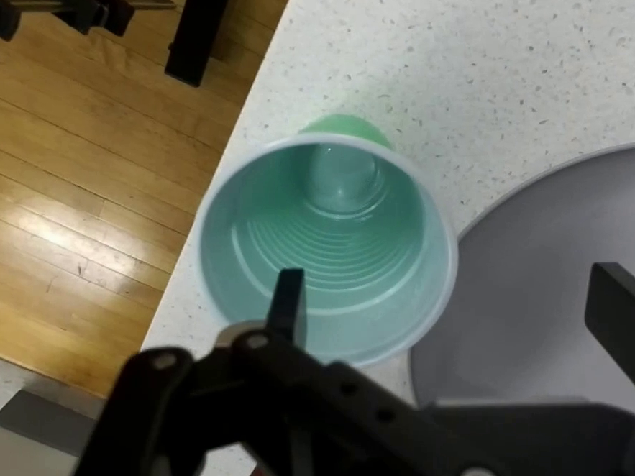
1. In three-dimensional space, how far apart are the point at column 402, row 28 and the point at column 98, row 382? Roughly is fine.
150 cm
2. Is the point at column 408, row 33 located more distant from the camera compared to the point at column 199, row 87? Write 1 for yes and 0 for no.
0
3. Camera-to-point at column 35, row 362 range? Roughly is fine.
150 cm
